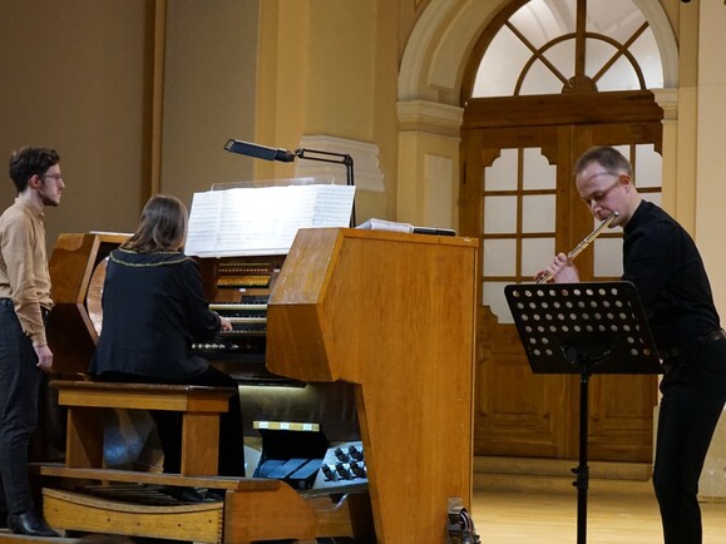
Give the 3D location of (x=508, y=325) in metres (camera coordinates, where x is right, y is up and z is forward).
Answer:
(0.95, -0.35, 13.54)

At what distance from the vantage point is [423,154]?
13385 mm

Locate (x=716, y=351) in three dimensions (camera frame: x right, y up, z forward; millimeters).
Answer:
(994, -224, 5809)

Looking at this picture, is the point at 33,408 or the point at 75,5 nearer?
the point at 33,408

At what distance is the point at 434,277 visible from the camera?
6798 millimetres

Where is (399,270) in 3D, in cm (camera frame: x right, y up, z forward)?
(12, 1, 663)

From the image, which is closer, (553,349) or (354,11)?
(553,349)

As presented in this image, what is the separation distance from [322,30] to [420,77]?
4.02 ft

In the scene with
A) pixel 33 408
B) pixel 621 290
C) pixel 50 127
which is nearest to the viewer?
pixel 621 290

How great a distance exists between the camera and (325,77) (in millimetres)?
12361

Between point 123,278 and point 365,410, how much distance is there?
37.2 inches

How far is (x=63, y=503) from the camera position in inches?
267

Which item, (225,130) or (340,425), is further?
(225,130)

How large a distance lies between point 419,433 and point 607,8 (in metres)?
7.03

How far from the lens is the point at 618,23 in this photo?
13125mm

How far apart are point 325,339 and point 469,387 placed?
93cm

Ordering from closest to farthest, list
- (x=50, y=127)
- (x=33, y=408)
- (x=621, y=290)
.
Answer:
(x=621, y=290)
(x=33, y=408)
(x=50, y=127)

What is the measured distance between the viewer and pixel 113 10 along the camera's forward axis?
1273 cm

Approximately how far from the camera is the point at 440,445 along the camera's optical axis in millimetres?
6770

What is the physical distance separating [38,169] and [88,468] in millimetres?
1048

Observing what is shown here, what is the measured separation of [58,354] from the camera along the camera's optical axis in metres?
7.59

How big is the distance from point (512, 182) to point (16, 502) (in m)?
7.34

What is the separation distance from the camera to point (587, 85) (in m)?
13.3
